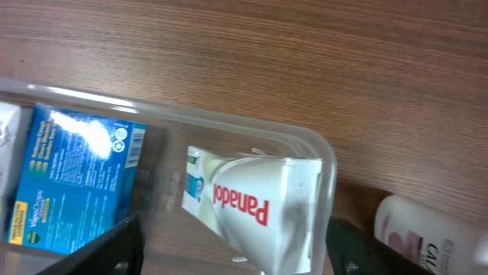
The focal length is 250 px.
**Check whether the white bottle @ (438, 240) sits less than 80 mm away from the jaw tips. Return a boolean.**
false

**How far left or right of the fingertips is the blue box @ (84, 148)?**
left by 120 mm

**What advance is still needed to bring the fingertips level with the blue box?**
93 mm

